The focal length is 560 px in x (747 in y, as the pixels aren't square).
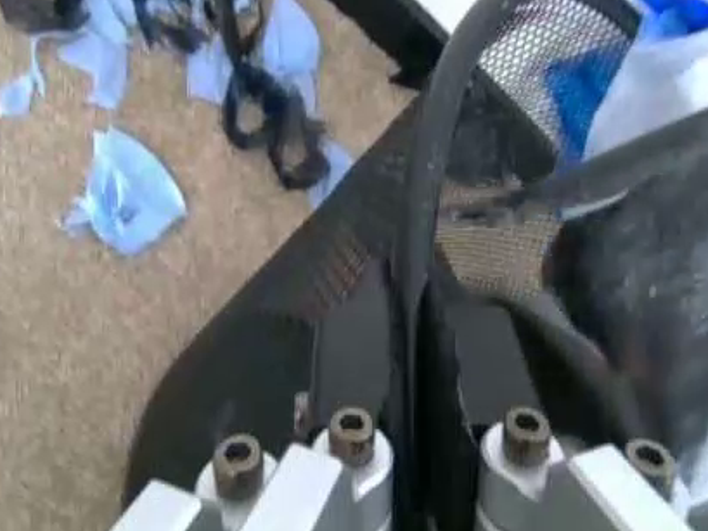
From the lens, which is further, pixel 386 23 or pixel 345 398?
pixel 386 23

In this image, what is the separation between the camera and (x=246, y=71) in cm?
41.9

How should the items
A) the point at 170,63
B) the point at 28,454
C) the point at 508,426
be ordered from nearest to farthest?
the point at 508,426 → the point at 28,454 → the point at 170,63

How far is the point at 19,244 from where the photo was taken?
1.056 feet

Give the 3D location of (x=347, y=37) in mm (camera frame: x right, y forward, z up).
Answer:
(-5, 483, 145)

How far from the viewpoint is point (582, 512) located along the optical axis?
2.93 inches

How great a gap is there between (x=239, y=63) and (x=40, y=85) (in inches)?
5.21

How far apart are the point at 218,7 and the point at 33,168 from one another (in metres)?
0.155

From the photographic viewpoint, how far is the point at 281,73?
43.4 cm

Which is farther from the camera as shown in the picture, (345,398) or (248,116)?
(248,116)

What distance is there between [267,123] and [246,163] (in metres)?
0.029

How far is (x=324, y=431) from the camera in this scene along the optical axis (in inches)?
3.58

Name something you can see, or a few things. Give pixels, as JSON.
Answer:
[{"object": "bin", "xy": [532, 239]}]

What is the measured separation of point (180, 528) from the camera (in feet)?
0.237

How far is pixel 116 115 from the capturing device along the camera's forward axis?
1.201ft

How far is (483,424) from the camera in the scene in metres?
0.093

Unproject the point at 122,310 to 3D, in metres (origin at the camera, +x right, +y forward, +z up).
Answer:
(-0.142, 0.347, -0.021)

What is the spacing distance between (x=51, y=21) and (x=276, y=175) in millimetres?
162
